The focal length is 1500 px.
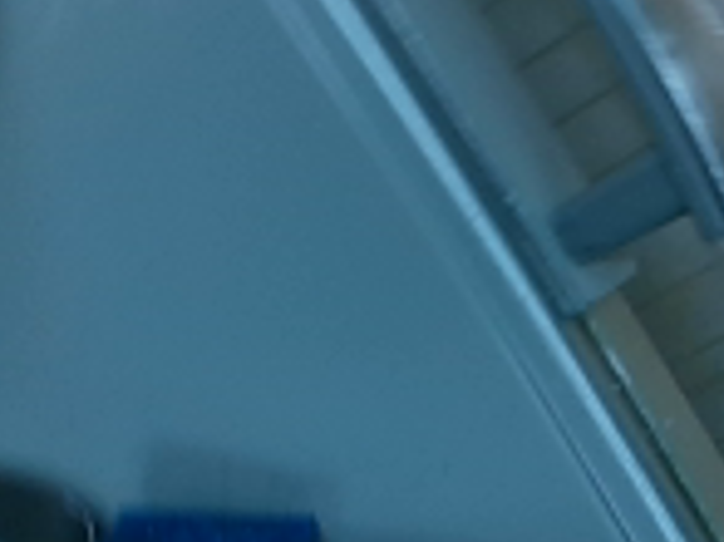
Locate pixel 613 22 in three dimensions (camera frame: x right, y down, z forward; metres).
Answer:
(0.044, -0.044, 0.263)

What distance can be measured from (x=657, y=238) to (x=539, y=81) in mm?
53

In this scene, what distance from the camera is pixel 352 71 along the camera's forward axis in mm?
299

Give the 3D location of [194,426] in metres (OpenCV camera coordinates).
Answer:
(-0.035, 0.033, 0.329)

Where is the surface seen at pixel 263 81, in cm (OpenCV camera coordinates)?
(-1.9, -3.8, 30.5)

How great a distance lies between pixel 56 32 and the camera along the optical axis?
321mm

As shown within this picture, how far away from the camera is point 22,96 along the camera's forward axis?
12.89 inches

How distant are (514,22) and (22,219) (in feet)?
0.459

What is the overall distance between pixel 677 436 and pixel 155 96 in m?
0.127

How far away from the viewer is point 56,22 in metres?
0.320

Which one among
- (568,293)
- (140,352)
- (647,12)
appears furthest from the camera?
(140,352)

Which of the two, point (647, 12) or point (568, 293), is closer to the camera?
point (647, 12)

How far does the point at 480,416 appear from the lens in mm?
302

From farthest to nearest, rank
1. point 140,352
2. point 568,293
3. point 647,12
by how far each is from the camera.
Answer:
point 140,352, point 568,293, point 647,12

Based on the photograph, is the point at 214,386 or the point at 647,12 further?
the point at 214,386

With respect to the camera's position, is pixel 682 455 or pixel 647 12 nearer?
pixel 647 12

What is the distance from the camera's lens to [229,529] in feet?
1.048

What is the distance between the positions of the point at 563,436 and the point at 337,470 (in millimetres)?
50

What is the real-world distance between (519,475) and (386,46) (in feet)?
0.294

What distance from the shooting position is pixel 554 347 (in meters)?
0.295

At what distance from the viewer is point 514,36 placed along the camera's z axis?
39.8cm

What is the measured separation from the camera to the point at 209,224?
31.7 centimetres

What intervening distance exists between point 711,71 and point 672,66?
1.0cm
